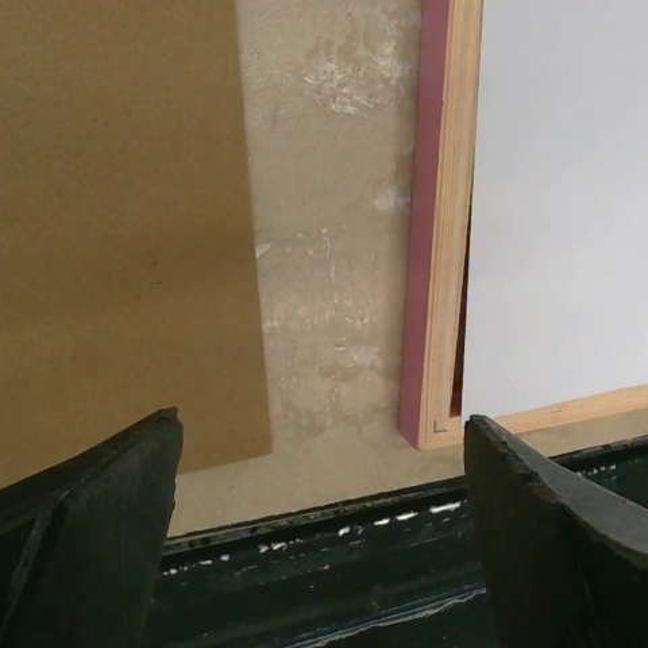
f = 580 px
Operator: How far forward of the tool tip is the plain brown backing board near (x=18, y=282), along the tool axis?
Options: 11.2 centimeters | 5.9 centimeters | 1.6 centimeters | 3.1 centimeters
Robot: 5.9 centimeters
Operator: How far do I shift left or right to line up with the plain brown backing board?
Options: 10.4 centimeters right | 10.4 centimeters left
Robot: 10.4 centimeters left
